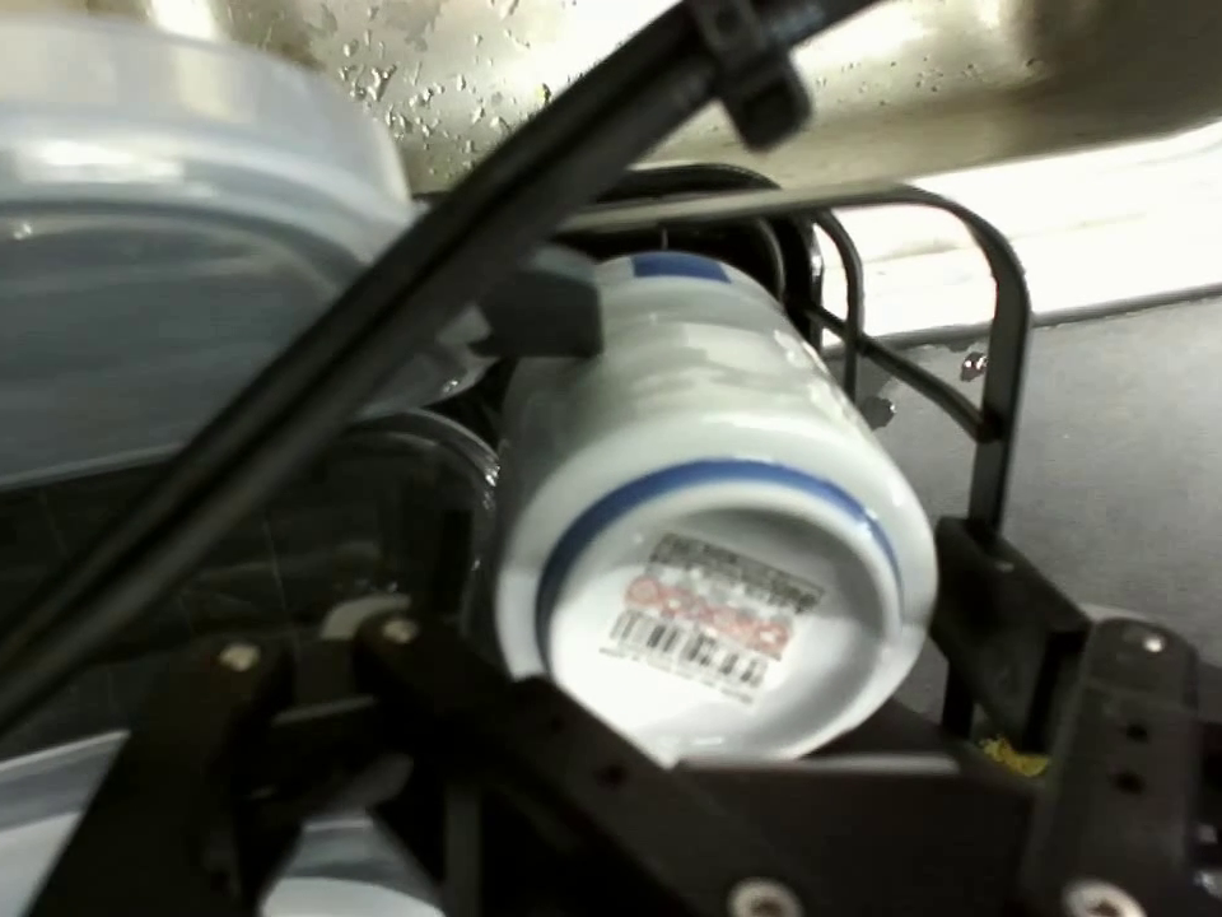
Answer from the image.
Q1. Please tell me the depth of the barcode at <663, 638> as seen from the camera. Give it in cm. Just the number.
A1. 14.4

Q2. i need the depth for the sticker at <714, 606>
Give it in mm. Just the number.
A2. 142

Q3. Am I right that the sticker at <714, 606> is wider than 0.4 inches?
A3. yes

